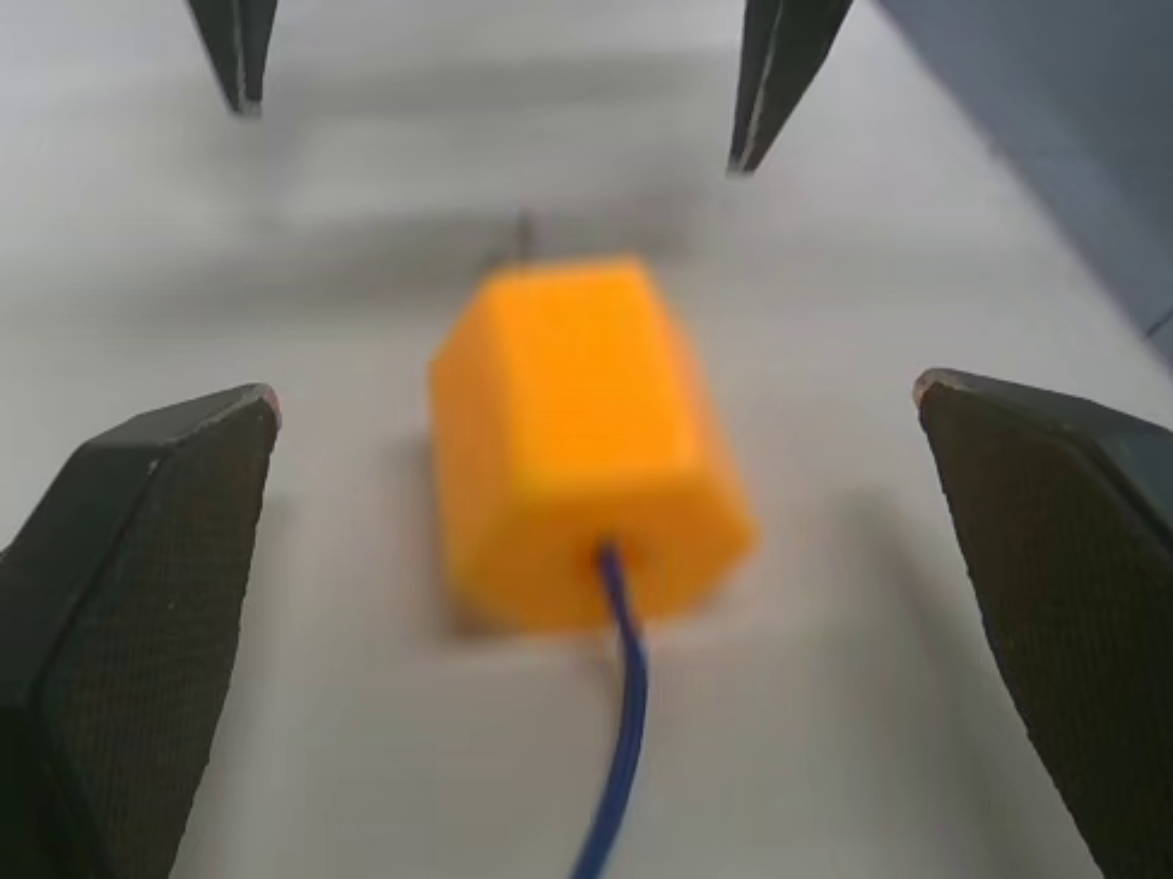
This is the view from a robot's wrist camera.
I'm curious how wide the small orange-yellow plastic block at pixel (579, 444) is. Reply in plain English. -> The width across the small orange-yellow plastic block at pixel (579, 444) works out to 3.2 cm.
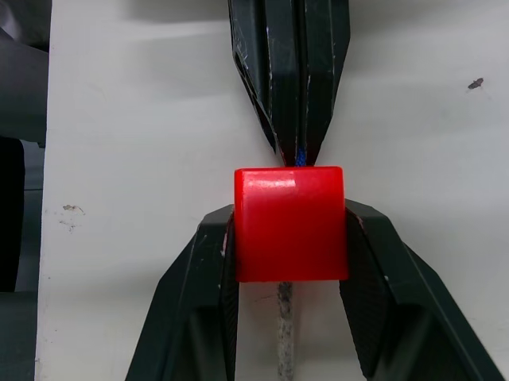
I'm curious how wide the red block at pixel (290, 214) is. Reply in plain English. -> The width across the red block at pixel (290, 214) works out to 2.8 cm.
